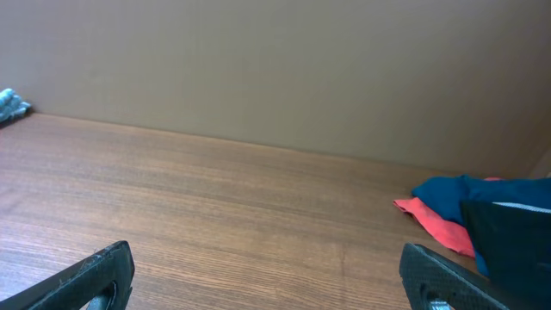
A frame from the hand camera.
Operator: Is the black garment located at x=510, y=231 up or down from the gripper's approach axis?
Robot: Down.
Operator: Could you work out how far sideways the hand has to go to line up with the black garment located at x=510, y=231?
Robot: 11.6 in right.
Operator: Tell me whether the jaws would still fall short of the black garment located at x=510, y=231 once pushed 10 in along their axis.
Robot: No.
